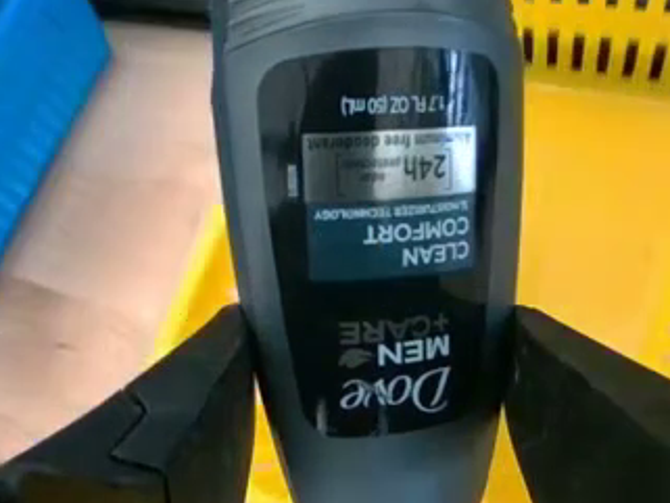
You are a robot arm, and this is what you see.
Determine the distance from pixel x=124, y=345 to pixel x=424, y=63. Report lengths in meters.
0.17 meters

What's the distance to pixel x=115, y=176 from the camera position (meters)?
0.24 meters

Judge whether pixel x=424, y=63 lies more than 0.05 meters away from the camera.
yes

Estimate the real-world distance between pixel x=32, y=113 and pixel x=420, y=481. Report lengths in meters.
0.20 meters

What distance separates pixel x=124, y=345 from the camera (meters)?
0.22 meters

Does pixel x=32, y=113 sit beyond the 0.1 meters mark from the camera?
yes

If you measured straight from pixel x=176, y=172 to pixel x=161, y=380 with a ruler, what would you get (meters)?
0.17 meters

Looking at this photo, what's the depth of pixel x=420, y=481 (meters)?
0.10 meters

